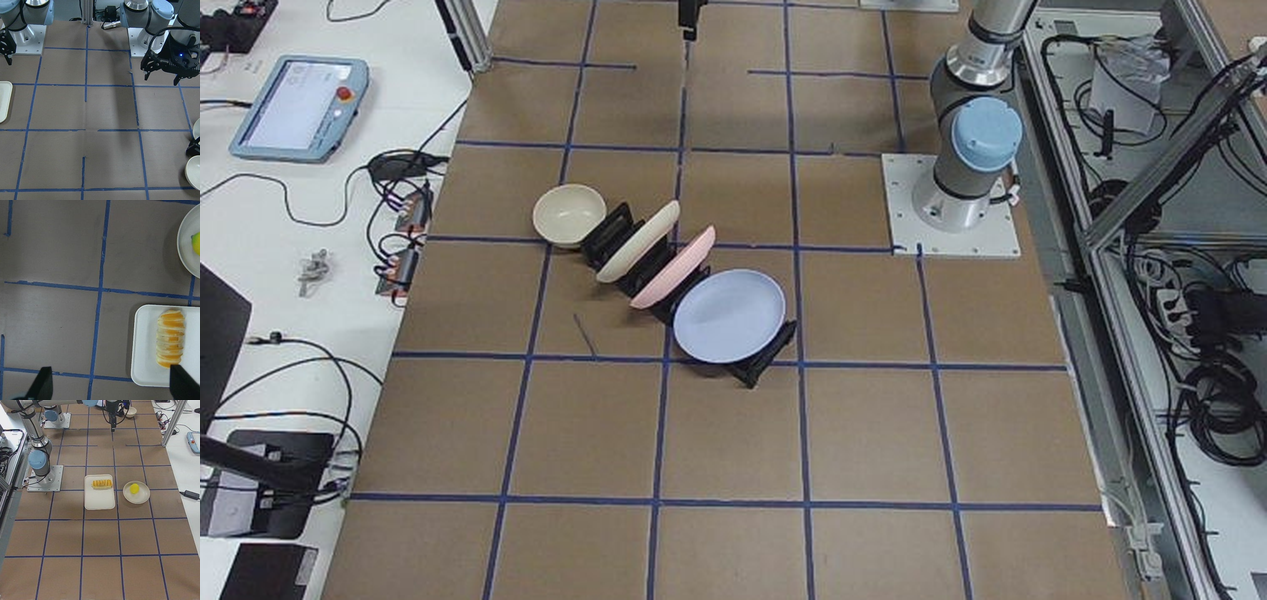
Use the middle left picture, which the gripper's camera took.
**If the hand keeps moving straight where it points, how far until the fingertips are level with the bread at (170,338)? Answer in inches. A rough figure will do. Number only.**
12

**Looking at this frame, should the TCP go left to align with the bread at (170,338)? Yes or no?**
No

